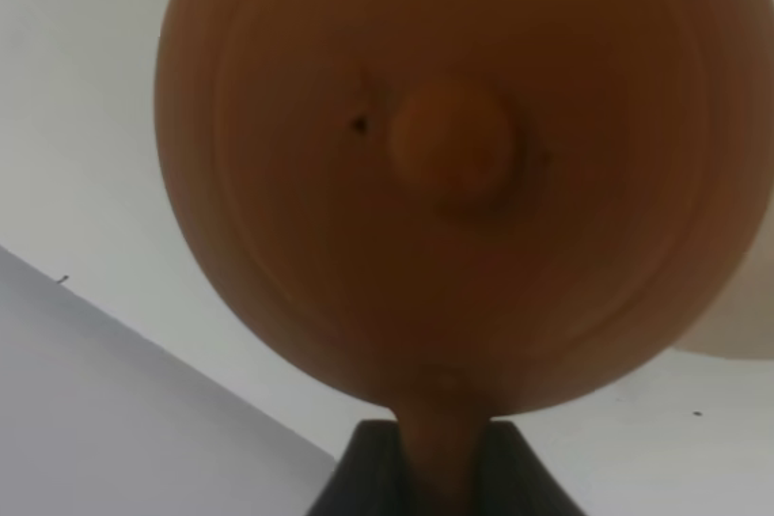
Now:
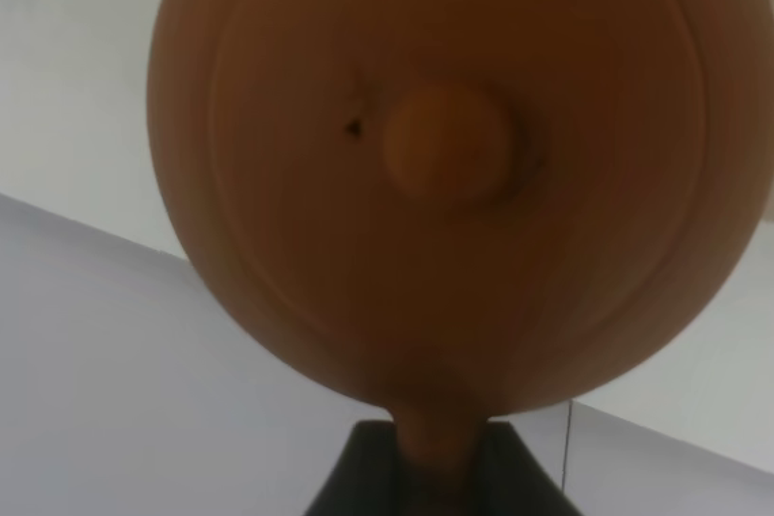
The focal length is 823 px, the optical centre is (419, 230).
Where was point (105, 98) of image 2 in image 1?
out of view
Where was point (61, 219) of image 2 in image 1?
out of view
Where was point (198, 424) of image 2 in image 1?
out of view
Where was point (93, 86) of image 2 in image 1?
out of view
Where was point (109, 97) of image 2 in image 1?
out of view
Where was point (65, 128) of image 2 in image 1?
out of view
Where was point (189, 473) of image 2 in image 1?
out of view
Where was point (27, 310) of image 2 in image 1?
out of view
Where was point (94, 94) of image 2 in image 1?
out of view
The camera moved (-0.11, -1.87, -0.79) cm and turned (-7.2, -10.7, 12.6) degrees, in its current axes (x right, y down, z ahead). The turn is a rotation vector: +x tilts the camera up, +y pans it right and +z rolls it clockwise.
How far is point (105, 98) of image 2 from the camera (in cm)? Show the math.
Match in image 1: out of view, so can't triangulate
Estimated depth ≈ 30.0 cm
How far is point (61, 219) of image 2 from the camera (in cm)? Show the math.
Match in image 1: out of view, so can't triangulate
Estimated depth ≈ 34.5 cm
